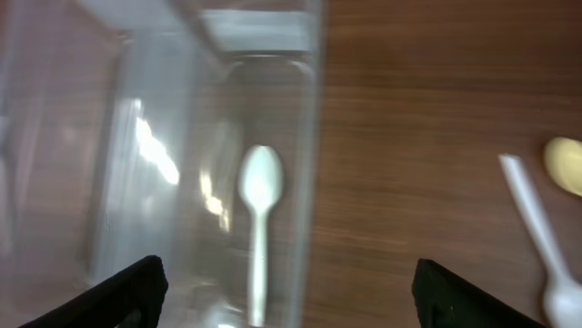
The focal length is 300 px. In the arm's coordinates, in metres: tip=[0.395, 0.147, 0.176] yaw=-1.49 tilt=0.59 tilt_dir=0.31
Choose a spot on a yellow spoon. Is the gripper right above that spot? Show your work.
Yellow spoon: pixel (562, 148)
Going straight down, the gripper lands at: (319, 229)
Error right in the picture: about 0.200 m
Error up in the picture: about 0.068 m
Picture right, in the arm's axes = (cos(yaw), sin(yaw)) = (cos(-1.49), sin(-1.49)) = (0.081, -0.997)
Picture up, in the arm's axes = (-sin(yaw), cos(yaw)) = (0.997, 0.081)
Move = error right * picture right + error up * picture up = 0.200 * (0.081, -0.997) + 0.068 * (0.997, 0.081) = (0.084, -0.194) m
Goal = tip + move = (0.395, 0.147) + (0.084, -0.194) = (0.479, -0.047) m
Length of the move = sqrt(0.084^2 + (-0.194)^2) = 0.211 m
Lined up (within 0.02 m)? 0.211 >= 0.02, so no
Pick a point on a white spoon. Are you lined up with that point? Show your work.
White spoon: pixel (261, 171)
Going straight down, the gripper lands at: (319, 229)
Error right in the picture: about -0.056 m
Error up in the picture: about 0.056 m
Picture right, in the arm's axes = (cos(yaw), sin(yaw)) = (cos(-1.49), sin(-1.49)) = (0.081, -0.997)
Picture up, in the arm's axes = (-sin(yaw), cos(yaw)) = (0.997, 0.081)
Move = error right * picture right + error up * picture up = -0.056 * (0.081, -0.997) + 0.056 * (0.997, 0.081) = (0.051, 0.060) m
Goal = tip + move = (0.395, 0.147) + (0.051, 0.060) = (0.446, 0.207) m
Length of the move = sqrt(0.051^2 + 0.060^2) = 0.079 m
Lined up (within 0.02 m)? 0.079 >= 0.02, so no
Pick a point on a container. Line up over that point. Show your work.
Container: pixel (150, 85)
Going straight down, the gripper lands at: (319, 229)
Error right in the picture: about -0.190 m
Error up in the picture: about 0.157 m
Picture right, in the arm's axes = (cos(yaw), sin(yaw)) = (cos(-1.49), sin(-1.49)) = (0.081, -0.997)
Picture up, in the arm's axes = (-sin(yaw), cos(yaw)) = (0.997, 0.081)
Move = error right * picture right + error up * picture up = -0.190 * (0.081, -0.997) + 0.157 * (0.997, 0.081) = (0.141, 0.202) m
Goal = tip + move = (0.395, 0.147) + (0.141, 0.202) = (0.536, 0.349) m
Length of the move = sqrt(0.141^2 + 0.202^2) = 0.246 m
Lined up already (within 0.02 m)? 0.246 >= 0.02, so no
